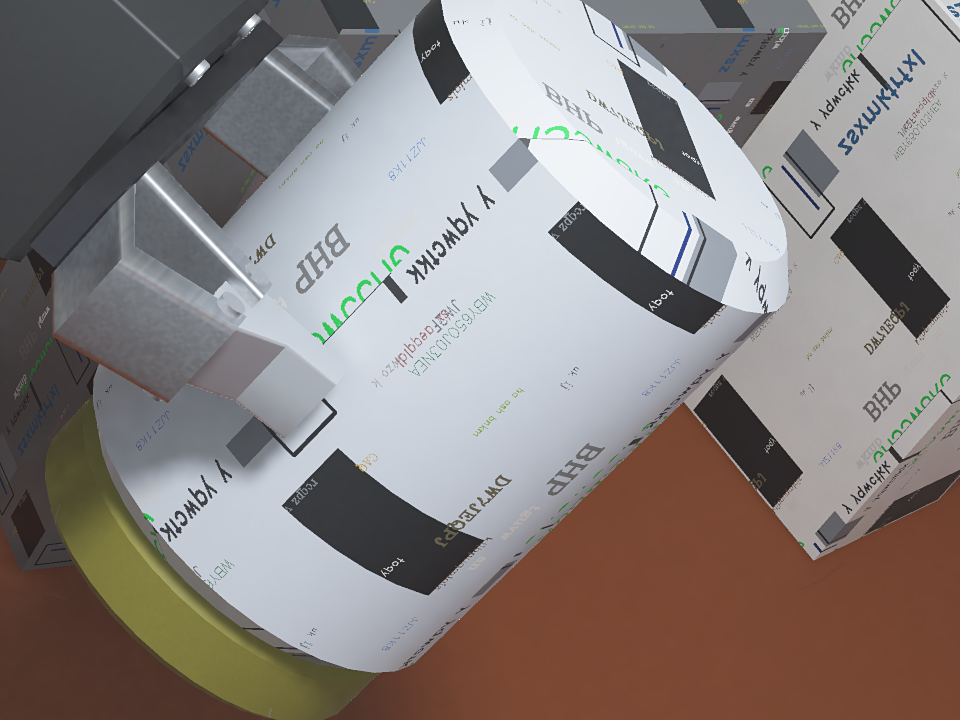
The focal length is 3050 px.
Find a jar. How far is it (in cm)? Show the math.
Pixel: (470, 335)
Edge pixels: (127, 631), (678, 80)
Size in pixels = √((678 − 127)² + (631 − 80)²) = 779 px
True size ≈ 13.6 cm
Distance = focal length × true size ÷ size in pixels = 3050 × 13.6 ÷ 779 = 53.2 cm
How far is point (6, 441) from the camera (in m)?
0.758
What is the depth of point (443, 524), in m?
0.507
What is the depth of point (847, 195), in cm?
85.2
